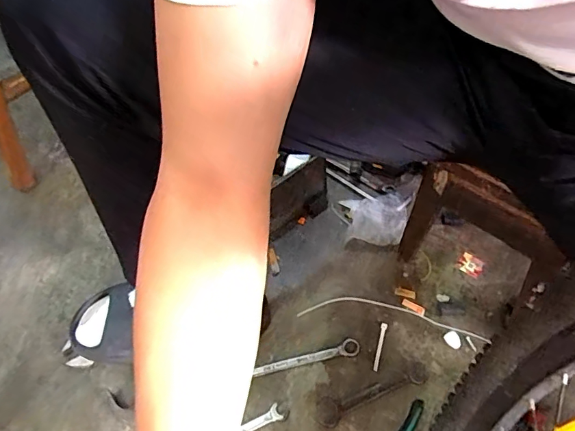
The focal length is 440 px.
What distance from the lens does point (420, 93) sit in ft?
1.24

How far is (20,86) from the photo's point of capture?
32.46 inches

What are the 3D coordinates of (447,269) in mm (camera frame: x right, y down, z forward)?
(263, 89, 731)

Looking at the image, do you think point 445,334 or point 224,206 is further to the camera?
point 445,334

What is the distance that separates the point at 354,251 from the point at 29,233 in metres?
0.60

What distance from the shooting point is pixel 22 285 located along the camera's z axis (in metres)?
0.76

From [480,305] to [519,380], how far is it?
320 millimetres

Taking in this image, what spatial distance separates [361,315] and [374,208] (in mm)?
196

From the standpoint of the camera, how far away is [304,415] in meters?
0.60

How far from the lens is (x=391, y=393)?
61.0 cm

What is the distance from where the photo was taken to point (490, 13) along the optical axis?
0.989 ft

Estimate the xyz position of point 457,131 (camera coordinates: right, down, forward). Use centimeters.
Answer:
(14.8, -7.3, 38.6)

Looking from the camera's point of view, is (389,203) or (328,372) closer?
(328,372)

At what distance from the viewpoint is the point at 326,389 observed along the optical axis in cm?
62.6

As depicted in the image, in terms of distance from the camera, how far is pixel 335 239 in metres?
0.78

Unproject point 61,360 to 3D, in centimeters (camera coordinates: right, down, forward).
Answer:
(-34.1, 21.9, 67.2)

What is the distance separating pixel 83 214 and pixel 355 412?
1.975ft

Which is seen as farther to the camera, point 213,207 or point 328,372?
point 328,372

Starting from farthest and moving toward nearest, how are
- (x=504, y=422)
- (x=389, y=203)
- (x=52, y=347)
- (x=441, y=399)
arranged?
(x=389, y=203)
(x=52, y=347)
(x=441, y=399)
(x=504, y=422)

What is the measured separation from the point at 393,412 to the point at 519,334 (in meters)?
0.28

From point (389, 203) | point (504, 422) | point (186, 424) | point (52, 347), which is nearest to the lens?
point (186, 424)

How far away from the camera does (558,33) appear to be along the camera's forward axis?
11.81 inches

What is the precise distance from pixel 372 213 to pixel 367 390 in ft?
0.97
